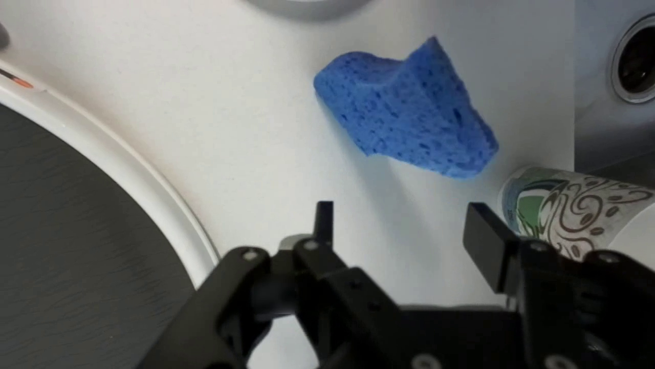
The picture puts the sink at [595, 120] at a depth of 53.4 cm.
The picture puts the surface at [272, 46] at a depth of 24.4 cm.
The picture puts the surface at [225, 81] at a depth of 24.5 cm.
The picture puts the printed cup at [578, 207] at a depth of 23.9 cm.
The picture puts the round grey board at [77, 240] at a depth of 23.6 cm.
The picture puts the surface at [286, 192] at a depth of 27.9 cm.
